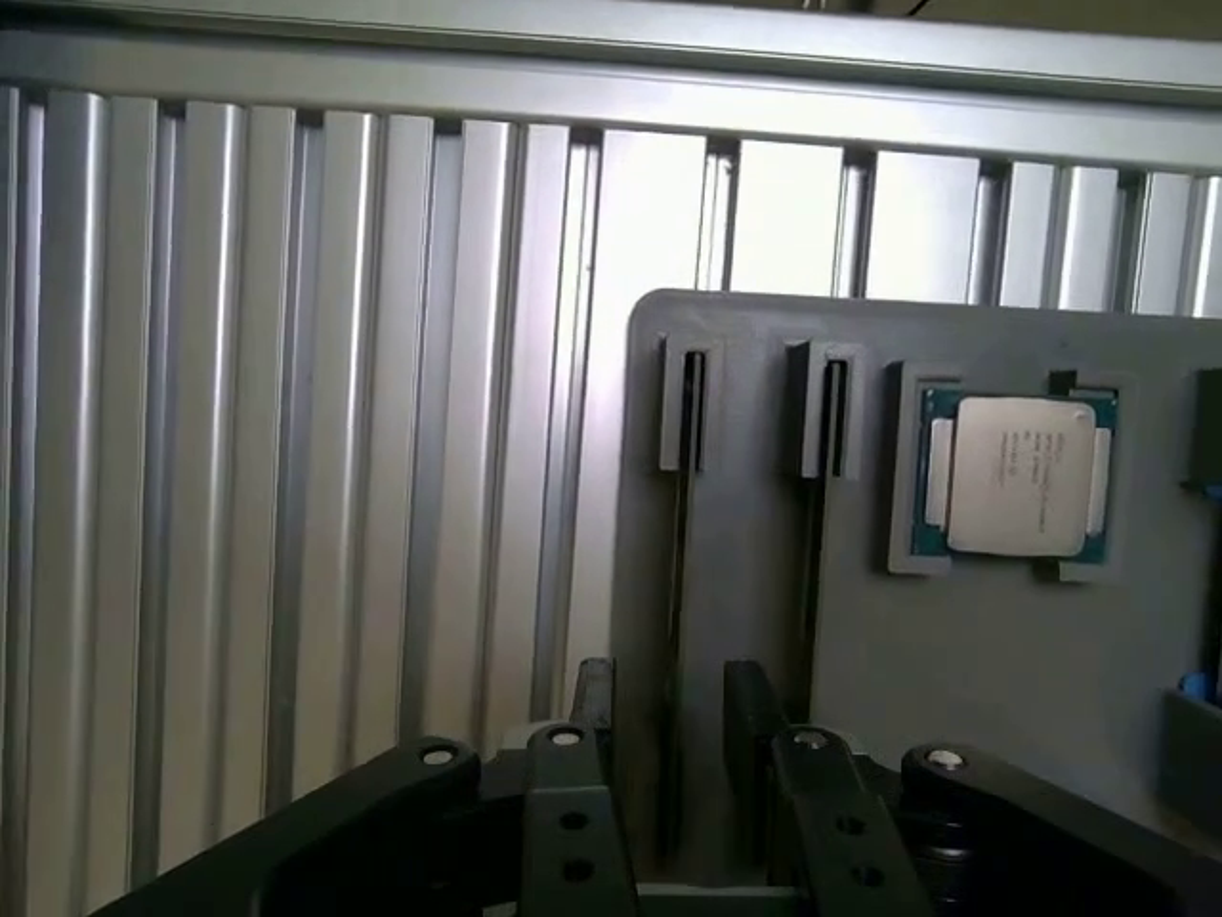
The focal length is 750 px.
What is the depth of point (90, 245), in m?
0.218
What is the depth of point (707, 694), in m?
0.216
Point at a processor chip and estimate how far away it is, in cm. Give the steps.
Position in the image: (1024, 449)
Edges: (1015, 554), (1028, 398)
Span in pixels = sqrt((1028 - 1015)**2 + (554 - 398)**2) = 157 px
Actual span ~ 4.2 cm
Depth = focal length * actual span / span in pixels = 750 * 4.2 / 157 = 20.1 cm
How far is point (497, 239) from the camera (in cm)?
21.8
